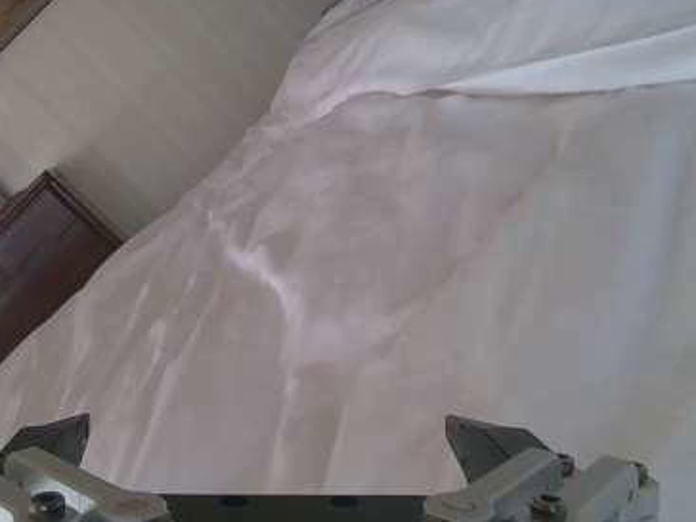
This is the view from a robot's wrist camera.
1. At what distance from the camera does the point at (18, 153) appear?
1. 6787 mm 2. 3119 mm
2
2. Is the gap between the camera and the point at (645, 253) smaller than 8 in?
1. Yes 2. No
2
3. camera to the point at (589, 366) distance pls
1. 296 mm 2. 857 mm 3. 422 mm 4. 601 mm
1
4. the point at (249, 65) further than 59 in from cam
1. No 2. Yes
2
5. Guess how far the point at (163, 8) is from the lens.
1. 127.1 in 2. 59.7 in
1
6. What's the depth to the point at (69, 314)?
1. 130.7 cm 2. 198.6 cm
1
